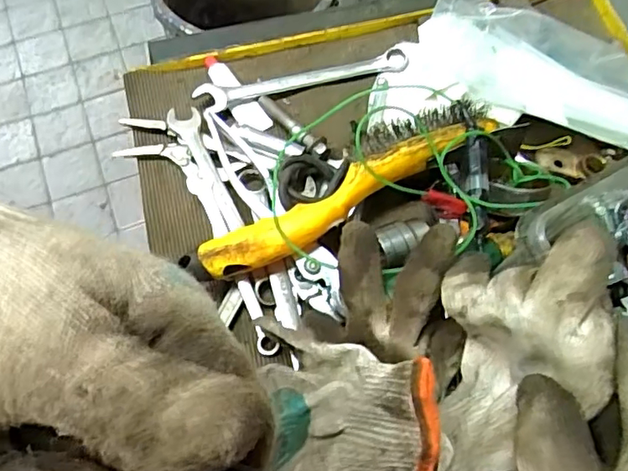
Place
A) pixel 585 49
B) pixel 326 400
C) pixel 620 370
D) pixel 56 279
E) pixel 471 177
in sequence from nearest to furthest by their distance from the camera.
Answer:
pixel 56 279 < pixel 620 370 < pixel 326 400 < pixel 471 177 < pixel 585 49

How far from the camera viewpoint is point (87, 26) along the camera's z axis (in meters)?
1.79

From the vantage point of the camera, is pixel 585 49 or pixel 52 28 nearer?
pixel 585 49

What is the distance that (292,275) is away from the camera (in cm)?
42.8

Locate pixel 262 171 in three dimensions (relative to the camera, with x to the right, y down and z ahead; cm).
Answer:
(-4.2, -5.2, 45.7)

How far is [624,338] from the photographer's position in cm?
27.5

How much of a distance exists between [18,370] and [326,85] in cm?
40.7

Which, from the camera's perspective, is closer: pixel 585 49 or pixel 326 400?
pixel 326 400

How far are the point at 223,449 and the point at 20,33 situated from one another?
2040mm

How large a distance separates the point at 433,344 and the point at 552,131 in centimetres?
22.1

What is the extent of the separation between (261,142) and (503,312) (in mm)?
250

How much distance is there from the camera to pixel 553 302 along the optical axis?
0.28 metres

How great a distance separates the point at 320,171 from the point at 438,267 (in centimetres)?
15.3

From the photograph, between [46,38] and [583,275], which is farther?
[46,38]

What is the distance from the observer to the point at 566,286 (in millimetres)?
278

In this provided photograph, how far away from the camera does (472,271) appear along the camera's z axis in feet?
1.13

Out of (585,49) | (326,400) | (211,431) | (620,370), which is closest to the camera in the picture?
(211,431)

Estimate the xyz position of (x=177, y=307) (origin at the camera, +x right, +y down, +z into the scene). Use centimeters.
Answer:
(-4.1, 2.2, 17.0)

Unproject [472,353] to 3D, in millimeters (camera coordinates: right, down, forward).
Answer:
(98, 72, 346)

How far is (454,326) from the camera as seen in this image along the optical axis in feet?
1.24

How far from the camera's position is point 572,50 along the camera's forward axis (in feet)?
1.59

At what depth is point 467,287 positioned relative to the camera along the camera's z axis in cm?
32.7

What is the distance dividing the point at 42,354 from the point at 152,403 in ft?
0.10
